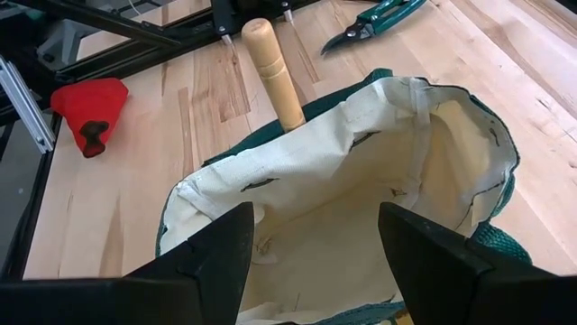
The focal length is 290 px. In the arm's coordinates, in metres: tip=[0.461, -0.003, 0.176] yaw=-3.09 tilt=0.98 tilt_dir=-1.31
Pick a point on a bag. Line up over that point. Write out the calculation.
Bag: pixel (401, 143)
Where the gripper would land: (365, 291)
Error right in the image ≈ 0.044 m
Error up in the image ≈ 0.080 m
Image right, in the arm's axes = (cos(yaw), sin(yaw)) = (cos(-3.09), sin(-3.09)) = (-0.999, -0.052)
Image up, in the arm's axes = (-sin(yaw), cos(yaw)) = (0.052, -0.999)
Move = error right · image right + error up · image up = 0.044 · (-0.999, -0.052) + 0.080 · (0.052, -0.999) = (-0.040, -0.082) m
New position = tip + move = (0.461, -0.003) + (-0.040, -0.082) = (0.421, -0.085) m
Distance to move = √((-0.040)² + (-0.082)²) = 0.091 m
Lined up to begin with (within 0.02 m)? 0.091 ≥ 0.02, so no
